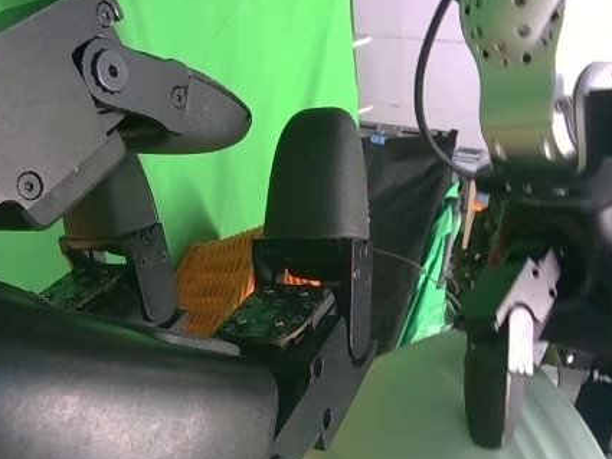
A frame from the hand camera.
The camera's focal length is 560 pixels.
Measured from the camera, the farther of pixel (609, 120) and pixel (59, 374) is pixel (609, 120).
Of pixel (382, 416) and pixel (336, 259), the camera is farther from pixel (382, 416).
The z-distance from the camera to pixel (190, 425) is 8 cm.
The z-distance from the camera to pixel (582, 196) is 25 cm.
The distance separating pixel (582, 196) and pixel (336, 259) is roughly 15 cm.
